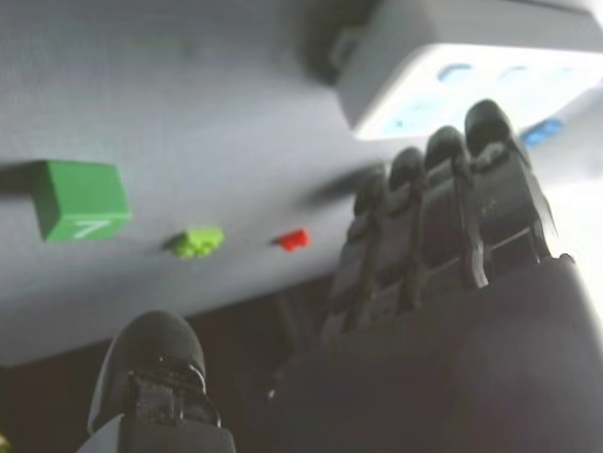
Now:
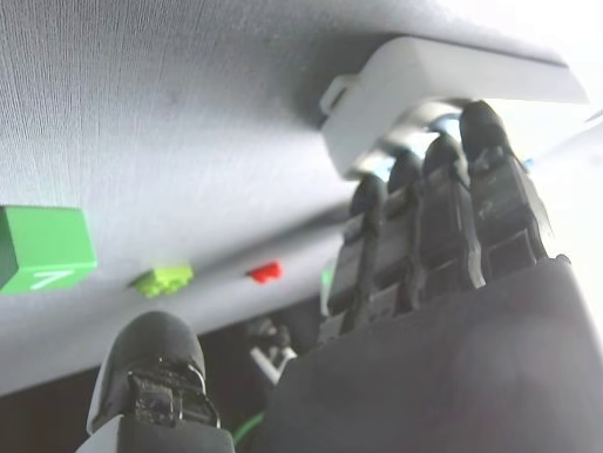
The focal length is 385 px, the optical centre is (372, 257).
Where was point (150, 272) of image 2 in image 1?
[183, 234]
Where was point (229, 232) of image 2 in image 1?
[254, 195]
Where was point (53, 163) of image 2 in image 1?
[87, 119]
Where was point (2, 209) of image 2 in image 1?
[46, 163]
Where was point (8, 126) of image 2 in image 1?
[45, 81]
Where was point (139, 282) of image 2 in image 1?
[173, 243]
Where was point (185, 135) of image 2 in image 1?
[204, 91]
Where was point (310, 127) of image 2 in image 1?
[323, 83]
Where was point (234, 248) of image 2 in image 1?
[260, 212]
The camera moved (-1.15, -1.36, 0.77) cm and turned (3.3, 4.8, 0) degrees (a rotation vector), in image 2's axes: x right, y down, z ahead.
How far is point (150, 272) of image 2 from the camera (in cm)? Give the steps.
In image 1: (183, 234)
Lens distortion: small
Corrected for the turn = (183, 234) rotated by (-3.3, -4.8, 0) degrees = (142, 256)
Disparity in y = 256 - 272 = -16 px
Pixels from centre = 256 - 257 = -1 px
Depth = (focal length · move down - pixels from centre · move ahead) / disparity = (385 · (-1.36) - (-1) · 0.77) / (-16) = (-523.6 - (-0.77)) / (-16) = -522.83 / (-16) = 32.7 cm
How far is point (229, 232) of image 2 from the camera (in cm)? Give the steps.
In image 1: (254, 195)
Lens distortion: small
Corrected for the turn = (254, 195) rotated by (-3.3, -4.8, 0) degrees = (219, 216)
Disparity in y = 216 - 232 = -16 px
Pixels from centre = 216 - 257 = -41 px
Depth = (focal length · move down - pixels from centre · move ahead) / disparity = (385 · (-1.36) - (-41) · 0.77) / (-16) = (-523.6 - (-31.57)) / (-16) = -492.03 / (-16) = 30.8 cm
